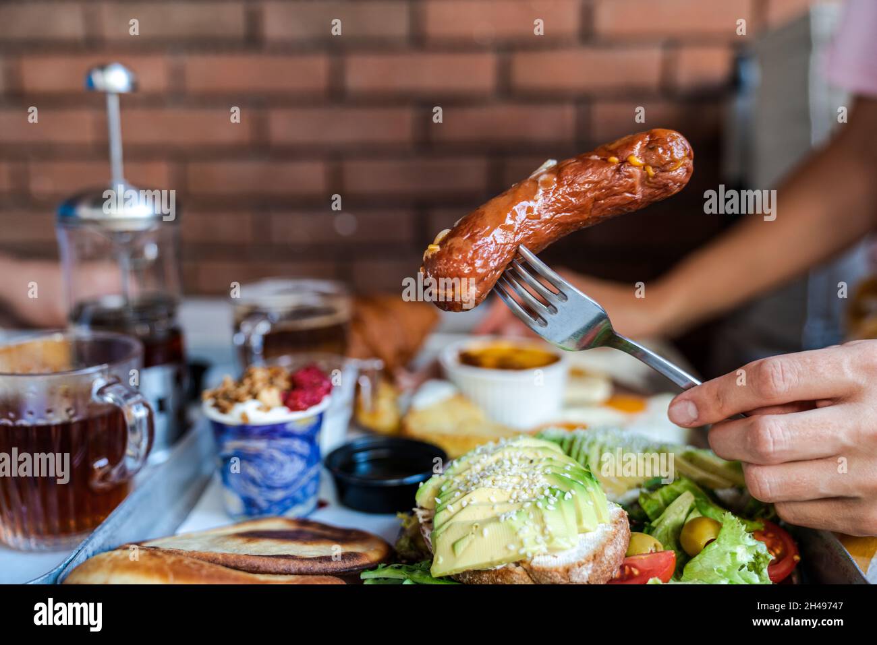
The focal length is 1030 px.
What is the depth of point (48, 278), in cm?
79.6
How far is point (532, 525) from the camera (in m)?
0.403
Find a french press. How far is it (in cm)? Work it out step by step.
Position in the image: (130, 270)
Opposite edges: (91, 70), (165, 455)
Apparent size = √((165 − 91)² + (455 − 70)²) = 392 px
Real size ≈ 22.3 cm
Distance = focal length × real size ÷ apparent size = 1030 × 22.3 ÷ 392 = 58.6 cm
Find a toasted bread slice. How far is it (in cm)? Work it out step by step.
Position in the image: (175, 571)
Opposite edges: (77, 568), (343, 581)
Apparent size = √((343 − 77)² + (581 − 568)²) = 266 px
Real size ≈ 10.6 cm
Distance = focal length × real size ÷ apparent size = 1030 × 10.6 ÷ 266 = 41.0 cm
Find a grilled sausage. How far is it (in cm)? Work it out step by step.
Position in the image: (552, 211)
Opposite edges: (426, 280), (686, 140)
Apparent size = √((686 − 426)² + (280 − 140)²) = 295 px
Real size ≈ 12.5 cm
Distance = focal length × real size ÷ apparent size = 1030 × 12.5 ÷ 295 = 43.6 cm
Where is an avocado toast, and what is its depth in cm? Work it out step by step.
Position in the image: (520, 517)
Opposite edges: (418, 505), (629, 533)
Apparent size = √((629 − 418)² + (533 − 505)²) = 213 px
Real size ≈ 8.5 cm
Distance = focal length × real size ÷ apparent size = 1030 × 8.5 ÷ 213 = 41.1 cm
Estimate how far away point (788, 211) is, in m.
0.744
